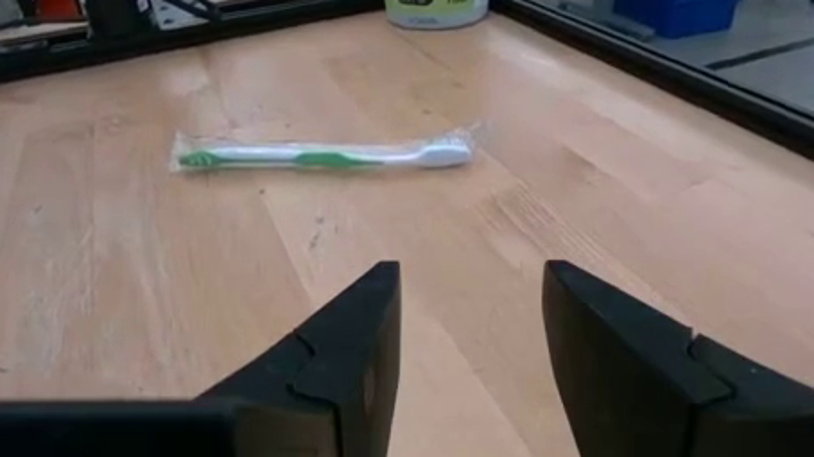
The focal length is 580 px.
Operator: Determine the axial distance between the fingertips and the lone wrapped toothbrush at pixel <323, 153>. Use a full sentence.
Robot: Looking down the gripper's axis, the fingertips are behind the lone wrapped toothbrush at pixel <323, 153> by 254mm.
Operator: Which way should the end effector shift to line up with the lone wrapped toothbrush at pixel <323, 153>, left or right? Use a full sentence.
Robot: The side of the gripper that the lone wrapped toothbrush at pixel <323, 153> is on is the left.
